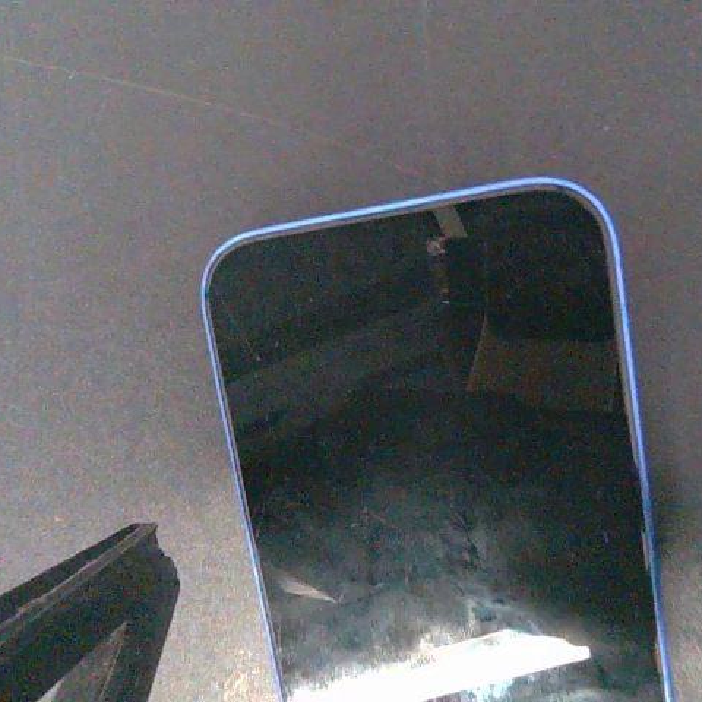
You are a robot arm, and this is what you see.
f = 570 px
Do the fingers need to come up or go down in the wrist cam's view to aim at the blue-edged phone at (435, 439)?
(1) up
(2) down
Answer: 1
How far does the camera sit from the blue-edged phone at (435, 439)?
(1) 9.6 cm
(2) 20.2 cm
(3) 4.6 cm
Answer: 1
